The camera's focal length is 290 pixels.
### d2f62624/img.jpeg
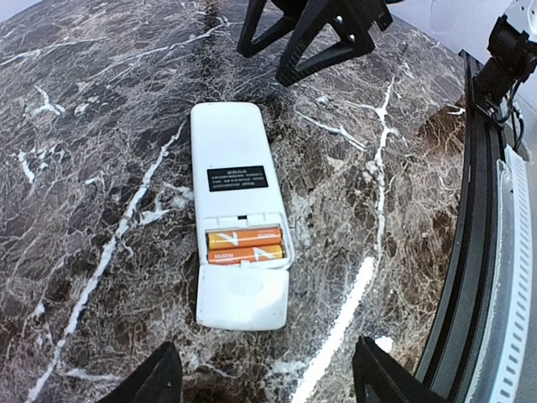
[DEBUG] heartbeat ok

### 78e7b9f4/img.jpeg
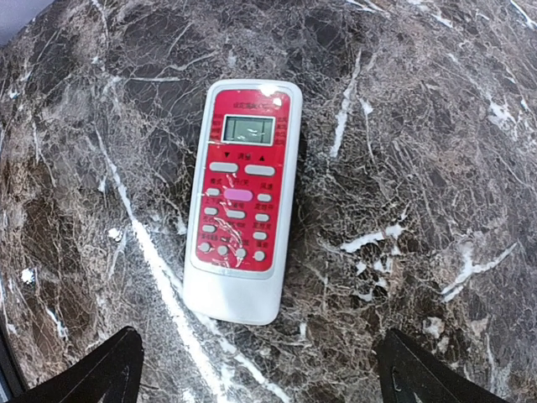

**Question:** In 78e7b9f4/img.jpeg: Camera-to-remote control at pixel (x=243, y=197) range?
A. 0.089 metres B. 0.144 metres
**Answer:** B. 0.144 metres

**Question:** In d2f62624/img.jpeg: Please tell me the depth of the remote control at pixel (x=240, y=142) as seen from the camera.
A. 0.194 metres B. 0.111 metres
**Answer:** A. 0.194 metres

